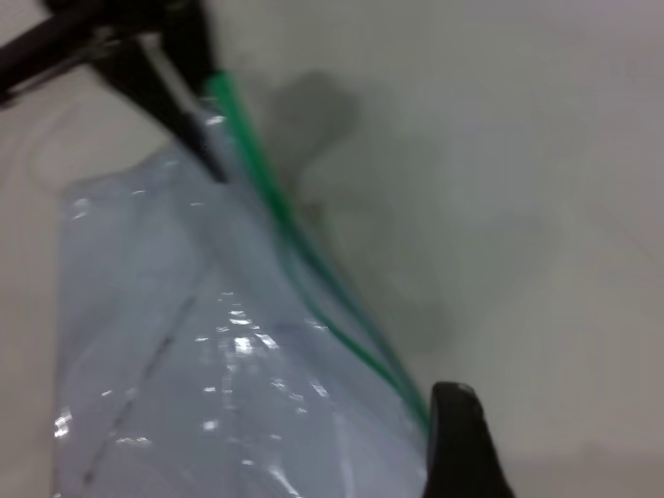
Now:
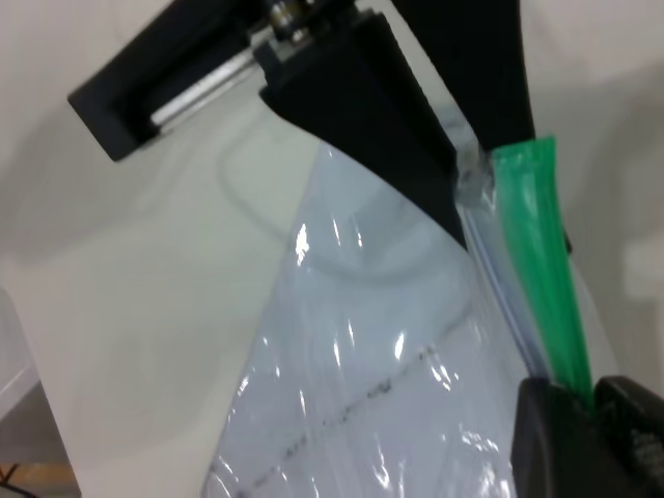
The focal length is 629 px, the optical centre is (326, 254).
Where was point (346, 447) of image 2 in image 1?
[205, 426]
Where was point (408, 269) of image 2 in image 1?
[241, 290]
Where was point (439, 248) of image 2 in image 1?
[262, 274]
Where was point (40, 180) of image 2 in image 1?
out of view
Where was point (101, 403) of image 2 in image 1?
out of view
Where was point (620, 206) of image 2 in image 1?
[373, 238]
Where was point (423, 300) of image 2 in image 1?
[255, 310]
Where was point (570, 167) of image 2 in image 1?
[342, 215]
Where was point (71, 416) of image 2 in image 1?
out of view
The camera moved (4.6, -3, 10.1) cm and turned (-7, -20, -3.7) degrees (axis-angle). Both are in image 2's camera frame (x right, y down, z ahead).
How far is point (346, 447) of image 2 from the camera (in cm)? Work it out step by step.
In image 1: (205, 426)
Lens distortion: small
Corrected for the turn = (205, 426) rotated by (7, 20, 3.7) degrees = (419, 343)
Shift in y = 343 - 447 = -104 px
Pixels from centre = 343 - 254 = 89 px
Depth = (focal length * move down - pixels from centre * move ahead) / shift = (629 * (-3) - 89 * 10.1) / (-104) = (-1887 - 898.9) / (-104) = -2785.9 / (-104) = 26.8 cm
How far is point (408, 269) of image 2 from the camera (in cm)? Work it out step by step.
In image 1: (241, 290)
Lens distortion: small
Corrected for the turn = (241, 290) rotated by (7, 20, 3.7) degrees = (464, 214)
Shift in x = 464 - 408 = 56 px
Pixels from centre = 464 - 326 = 138 px
Depth = (focal length * move right - pixels from centre * move ahead) / shift = (629 * 4.6 - 138 * 10.1) / 56 = (2893.4 - 1393.8) / 56 = 1499.6 / 56 = 26.8 cm
